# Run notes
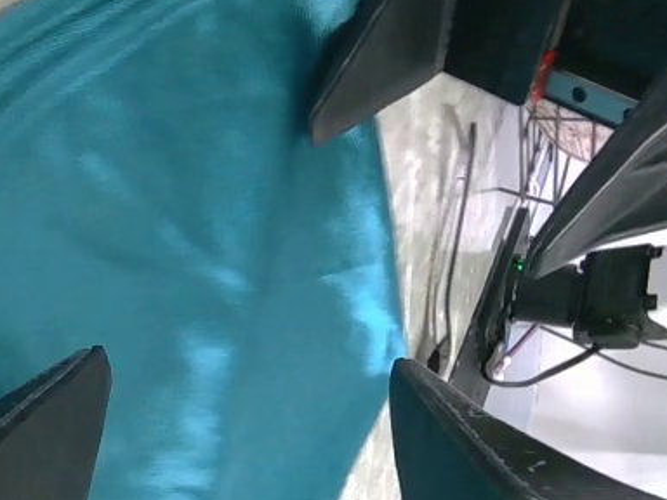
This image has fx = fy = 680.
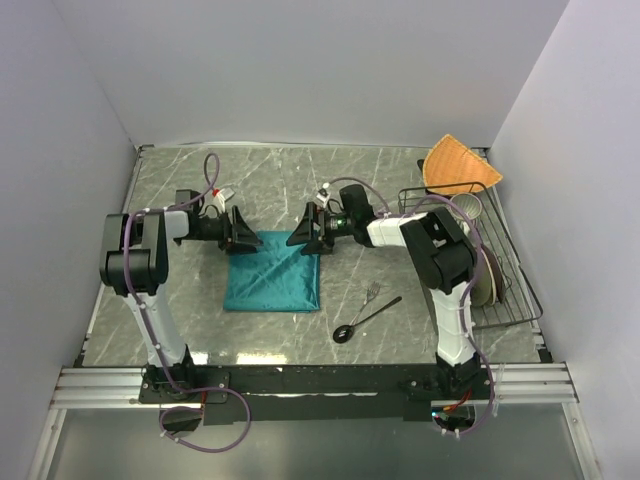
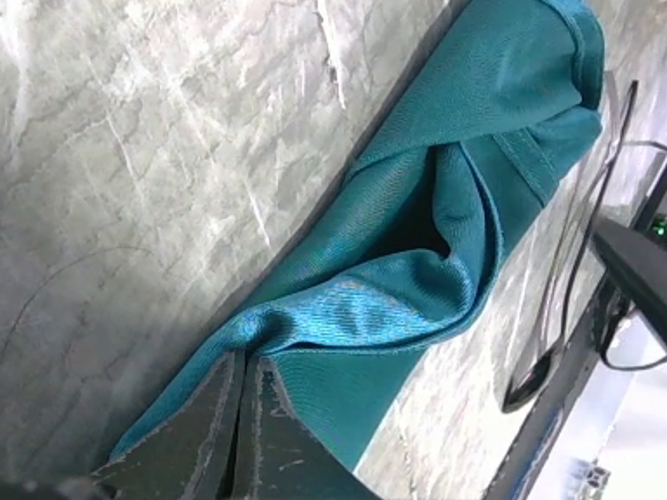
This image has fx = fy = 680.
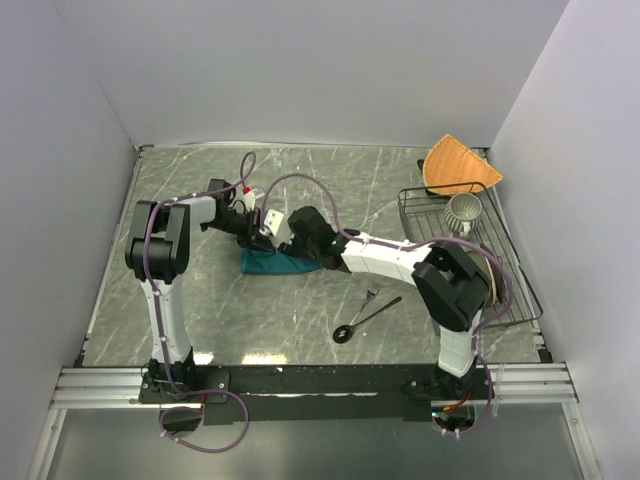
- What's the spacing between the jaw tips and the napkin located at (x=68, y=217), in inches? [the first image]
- 2.1 inches
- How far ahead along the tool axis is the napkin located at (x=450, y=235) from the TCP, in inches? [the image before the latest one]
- 1.5 inches
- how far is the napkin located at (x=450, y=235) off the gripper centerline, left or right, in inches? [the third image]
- right: 2.0 inches
